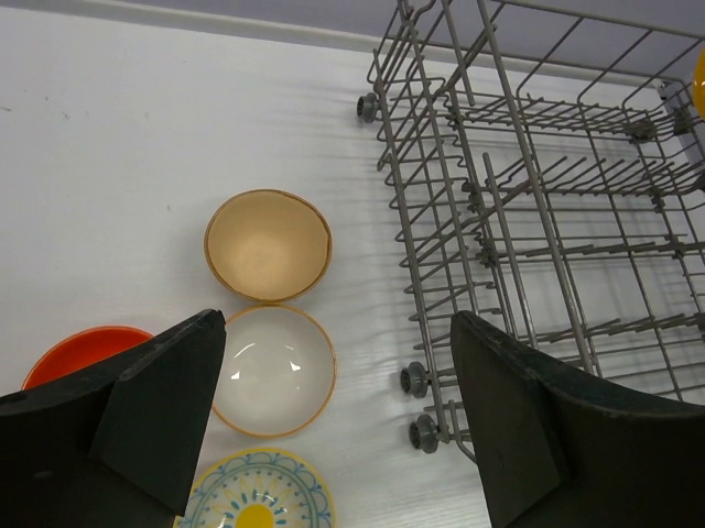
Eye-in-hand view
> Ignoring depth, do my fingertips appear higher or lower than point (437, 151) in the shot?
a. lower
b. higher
a
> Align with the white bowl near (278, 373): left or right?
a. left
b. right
a
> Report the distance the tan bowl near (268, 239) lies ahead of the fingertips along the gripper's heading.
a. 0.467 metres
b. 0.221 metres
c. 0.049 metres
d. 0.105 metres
b
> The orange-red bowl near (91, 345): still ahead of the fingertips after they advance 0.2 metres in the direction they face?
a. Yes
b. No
b
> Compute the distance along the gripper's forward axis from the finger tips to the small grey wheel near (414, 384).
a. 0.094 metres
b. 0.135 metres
a
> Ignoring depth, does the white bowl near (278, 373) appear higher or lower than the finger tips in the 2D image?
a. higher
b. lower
b
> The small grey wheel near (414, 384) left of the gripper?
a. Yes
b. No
b
